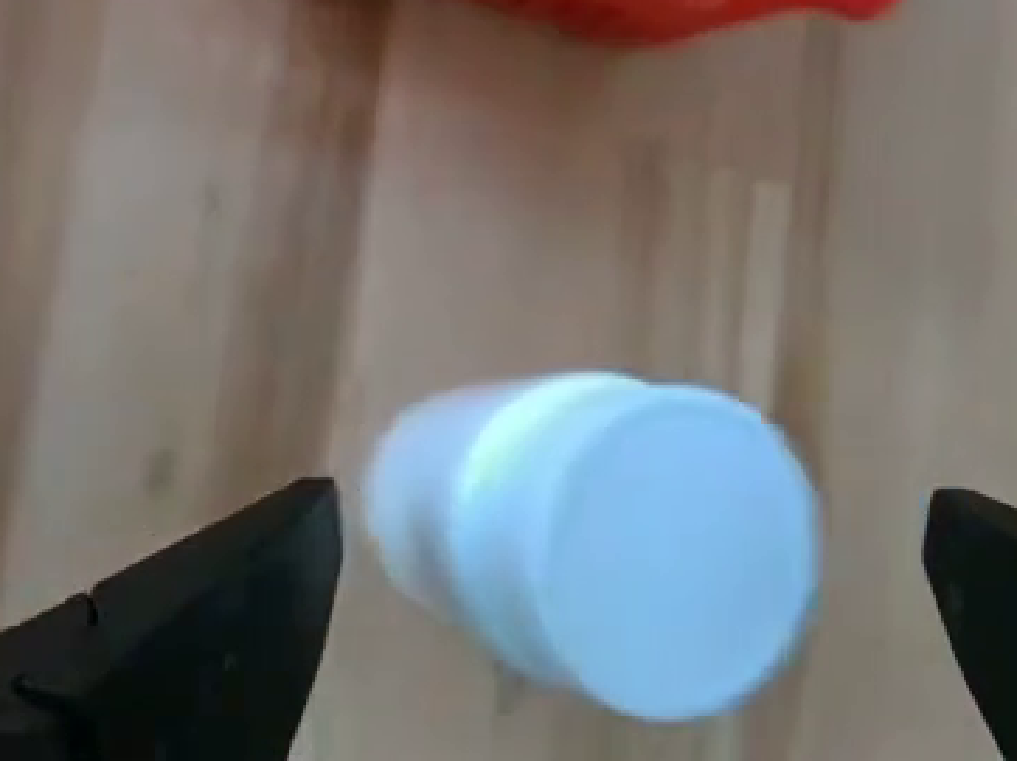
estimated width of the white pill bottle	3.5 cm
